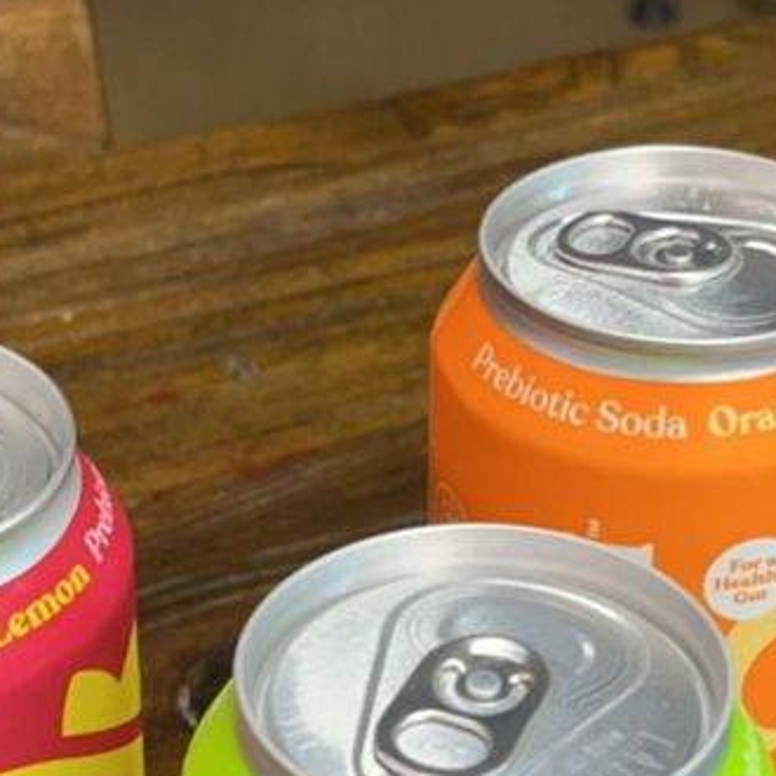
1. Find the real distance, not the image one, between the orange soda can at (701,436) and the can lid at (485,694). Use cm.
6.5 cm
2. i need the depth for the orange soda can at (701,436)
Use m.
0.513 m
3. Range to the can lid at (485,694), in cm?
46.7 cm
